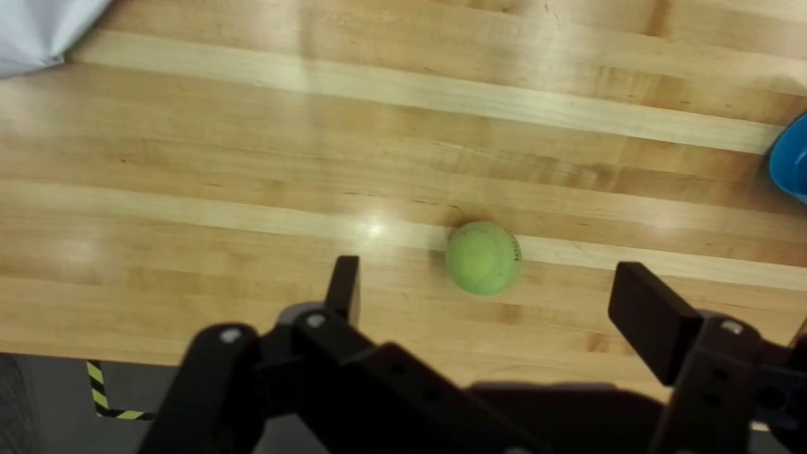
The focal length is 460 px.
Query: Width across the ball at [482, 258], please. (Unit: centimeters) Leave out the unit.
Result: 6.4
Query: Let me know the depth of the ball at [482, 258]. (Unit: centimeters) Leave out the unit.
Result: 37.7
